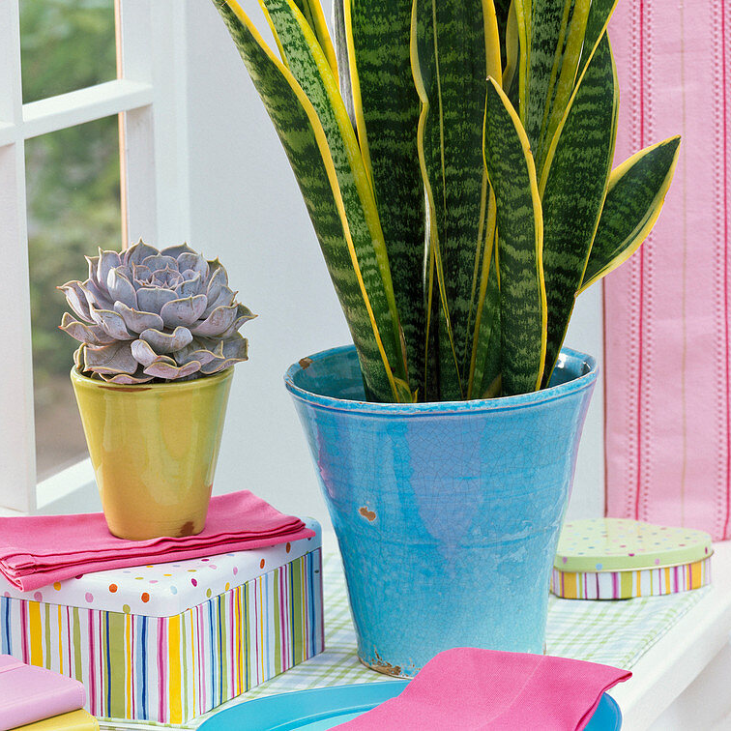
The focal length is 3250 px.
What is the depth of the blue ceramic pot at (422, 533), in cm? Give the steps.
Opposite edges: (358, 365), (358, 655)
Actual size ≈ 18.4 cm
Size in the image = 655 - 365 = 290 px
Depth = focal length · actual size / size in the image = 3250 · 18.4 / 290 = 206.2 cm
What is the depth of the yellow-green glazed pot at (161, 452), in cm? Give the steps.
Opposite edges: (149, 383), (149, 539)
Actual size ≈ 10.0 cm
Size in the image = 539 - 383 = 156 px
Depth = focal length · actual size / size in the image = 3250 · 10.0 / 156 = 208.3 cm
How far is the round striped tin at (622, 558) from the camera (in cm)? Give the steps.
Opposite edges: (554, 562), (711, 562)
Actual size ≈ 10.8 cm
Size in the image = 711 - 554 = 157 px
Depth = focal length · actual size / size in the image = 3250 · 10.8 / 157 = 223.6 cm
